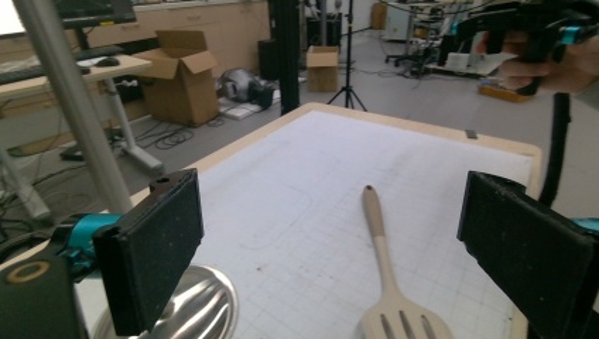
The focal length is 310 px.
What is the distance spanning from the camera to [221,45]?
9.901ft

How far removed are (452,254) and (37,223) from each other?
177.3 cm

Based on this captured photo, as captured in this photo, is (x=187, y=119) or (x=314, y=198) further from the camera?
(x=187, y=119)

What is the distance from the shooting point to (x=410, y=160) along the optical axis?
23.20 inches

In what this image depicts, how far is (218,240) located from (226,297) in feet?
0.32

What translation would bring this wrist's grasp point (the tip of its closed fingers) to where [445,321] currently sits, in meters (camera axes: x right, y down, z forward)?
(0.139, 0.148, 0.197)

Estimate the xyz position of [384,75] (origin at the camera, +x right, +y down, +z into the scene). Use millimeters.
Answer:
(974, -1076, 3505)

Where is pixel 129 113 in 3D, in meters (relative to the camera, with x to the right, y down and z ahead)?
(-1.401, -0.458, 2.504)

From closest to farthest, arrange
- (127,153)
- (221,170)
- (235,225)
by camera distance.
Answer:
(235,225) → (221,170) → (127,153)

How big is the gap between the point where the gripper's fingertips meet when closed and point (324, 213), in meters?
0.35

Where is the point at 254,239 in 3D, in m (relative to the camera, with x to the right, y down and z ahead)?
(-0.062, 0.096, 0.422)

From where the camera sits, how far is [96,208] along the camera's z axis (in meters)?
1.53

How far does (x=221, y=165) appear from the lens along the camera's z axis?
60.1cm

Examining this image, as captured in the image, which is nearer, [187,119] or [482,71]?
[187,119]

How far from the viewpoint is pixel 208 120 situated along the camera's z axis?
246.0cm

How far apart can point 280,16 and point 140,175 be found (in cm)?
118.6

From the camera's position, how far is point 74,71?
7.51 inches

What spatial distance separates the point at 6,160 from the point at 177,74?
42.88 inches

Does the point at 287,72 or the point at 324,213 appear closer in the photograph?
the point at 324,213

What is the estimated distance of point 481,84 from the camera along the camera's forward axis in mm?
2978

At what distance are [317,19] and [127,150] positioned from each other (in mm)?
2591

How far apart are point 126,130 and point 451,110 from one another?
2428 mm

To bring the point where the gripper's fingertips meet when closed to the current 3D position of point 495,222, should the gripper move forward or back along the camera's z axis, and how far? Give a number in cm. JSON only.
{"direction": "back", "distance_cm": 3.2}

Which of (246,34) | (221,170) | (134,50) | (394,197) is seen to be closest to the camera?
(394,197)

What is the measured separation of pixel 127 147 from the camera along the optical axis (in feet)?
6.39

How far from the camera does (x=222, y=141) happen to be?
213.2 cm

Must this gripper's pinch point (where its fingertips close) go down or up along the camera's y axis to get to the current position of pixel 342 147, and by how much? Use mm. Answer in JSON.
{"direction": "up", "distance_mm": 53}
